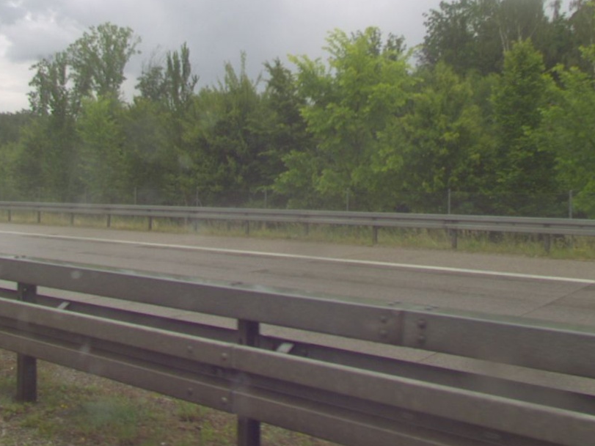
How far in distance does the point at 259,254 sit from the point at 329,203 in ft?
23.7

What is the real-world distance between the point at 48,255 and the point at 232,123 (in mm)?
10509

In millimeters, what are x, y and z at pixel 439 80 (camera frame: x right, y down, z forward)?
(3909, -3866, 20485)

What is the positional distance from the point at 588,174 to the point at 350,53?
284 inches

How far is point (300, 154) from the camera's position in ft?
78.9

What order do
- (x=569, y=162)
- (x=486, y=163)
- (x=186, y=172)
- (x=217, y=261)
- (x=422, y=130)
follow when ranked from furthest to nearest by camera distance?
1. (x=186, y=172)
2. (x=422, y=130)
3. (x=486, y=163)
4. (x=569, y=162)
5. (x=217, y=261)

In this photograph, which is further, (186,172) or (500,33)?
(500,33)

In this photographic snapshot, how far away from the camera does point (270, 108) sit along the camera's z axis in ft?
78.2

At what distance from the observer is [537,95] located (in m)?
18.9

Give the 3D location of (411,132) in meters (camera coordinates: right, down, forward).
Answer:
(3.04, -2.39, 19.98)

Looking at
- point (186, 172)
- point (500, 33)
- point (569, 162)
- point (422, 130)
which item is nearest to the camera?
point (569, 162)

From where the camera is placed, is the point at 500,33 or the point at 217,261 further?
the point at 500,33

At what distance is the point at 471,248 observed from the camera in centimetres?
1707

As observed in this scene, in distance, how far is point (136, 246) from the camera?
18210 millimetres

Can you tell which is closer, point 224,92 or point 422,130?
point 422,130

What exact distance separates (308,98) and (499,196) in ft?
23.9

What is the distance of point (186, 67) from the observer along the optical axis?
1037 inches

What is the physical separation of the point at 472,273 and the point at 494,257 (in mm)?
2602

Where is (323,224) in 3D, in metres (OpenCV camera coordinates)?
(0.63, 0.02, 18.47)

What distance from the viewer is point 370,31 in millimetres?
20916

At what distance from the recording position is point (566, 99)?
1838 cm

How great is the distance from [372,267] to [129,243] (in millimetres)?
7375

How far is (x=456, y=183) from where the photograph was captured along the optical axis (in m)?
19.5
